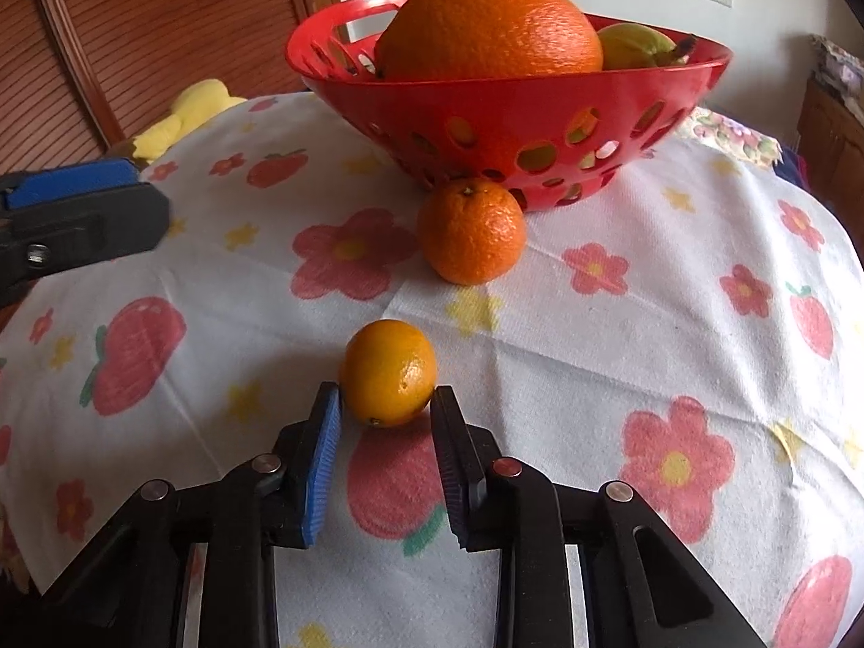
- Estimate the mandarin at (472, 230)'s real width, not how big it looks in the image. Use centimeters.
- ~4.3 cm
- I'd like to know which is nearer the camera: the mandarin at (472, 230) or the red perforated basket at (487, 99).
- The red perforated basket
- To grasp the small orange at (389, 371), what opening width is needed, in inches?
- ~1.2 in
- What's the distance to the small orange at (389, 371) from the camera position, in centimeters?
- ~10.9 cm
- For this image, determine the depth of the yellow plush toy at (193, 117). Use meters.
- ~0.526 m
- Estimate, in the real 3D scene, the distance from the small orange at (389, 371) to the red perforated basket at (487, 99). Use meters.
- ~0.086 m
